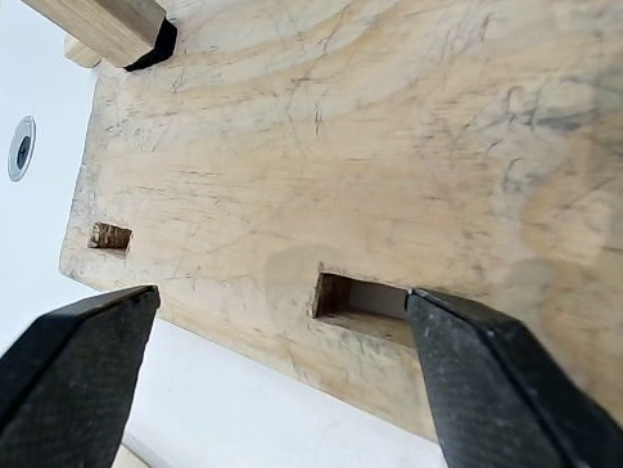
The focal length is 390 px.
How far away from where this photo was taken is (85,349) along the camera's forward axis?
6.4cm

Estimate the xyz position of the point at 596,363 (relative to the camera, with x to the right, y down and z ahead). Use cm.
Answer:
(5.5, 2.5, 7.6)

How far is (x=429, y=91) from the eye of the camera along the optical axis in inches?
4.12

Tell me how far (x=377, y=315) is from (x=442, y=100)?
5.8 centimetres

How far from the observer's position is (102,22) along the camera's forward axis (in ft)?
0.568

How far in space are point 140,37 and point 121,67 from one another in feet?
0.075

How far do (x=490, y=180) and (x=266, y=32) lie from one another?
91 millimetres

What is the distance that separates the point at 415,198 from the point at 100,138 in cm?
16.0

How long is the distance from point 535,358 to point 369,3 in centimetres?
10.3

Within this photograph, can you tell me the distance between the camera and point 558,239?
83 millimetres

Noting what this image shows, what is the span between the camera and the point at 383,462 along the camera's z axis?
0.345 feet

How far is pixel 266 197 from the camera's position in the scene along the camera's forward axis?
12.6 cm

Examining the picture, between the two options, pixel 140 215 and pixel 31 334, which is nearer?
pixel 31 334

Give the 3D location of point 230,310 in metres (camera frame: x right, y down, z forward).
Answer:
(-0.027, 0.026, 0.127)

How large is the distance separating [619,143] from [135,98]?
0.175 m

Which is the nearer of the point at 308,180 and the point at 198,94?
the point at 308,180

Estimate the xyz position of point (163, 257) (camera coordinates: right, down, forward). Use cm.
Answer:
(-5.8, 0.9, 15.0)

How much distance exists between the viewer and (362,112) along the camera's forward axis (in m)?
0.113

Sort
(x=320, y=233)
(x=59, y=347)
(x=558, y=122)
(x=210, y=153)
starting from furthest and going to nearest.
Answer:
(x=210, y=153) → (x=320, y=233) → (x=558, y=122) → (x=59, y=347)

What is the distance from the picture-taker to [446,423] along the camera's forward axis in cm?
7.7

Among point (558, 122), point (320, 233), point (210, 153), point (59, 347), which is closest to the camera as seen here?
point (59, 347)

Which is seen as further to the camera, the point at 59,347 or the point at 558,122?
the point at 558,122

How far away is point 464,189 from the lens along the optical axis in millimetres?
94
